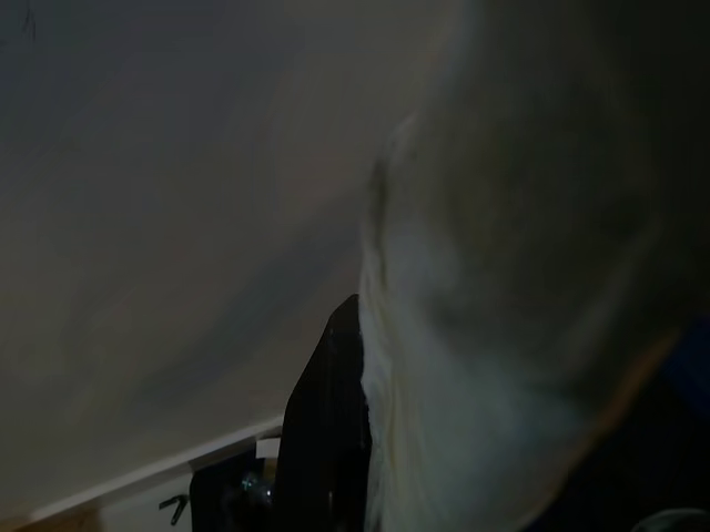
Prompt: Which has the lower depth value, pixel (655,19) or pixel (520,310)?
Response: pixel (520,310)

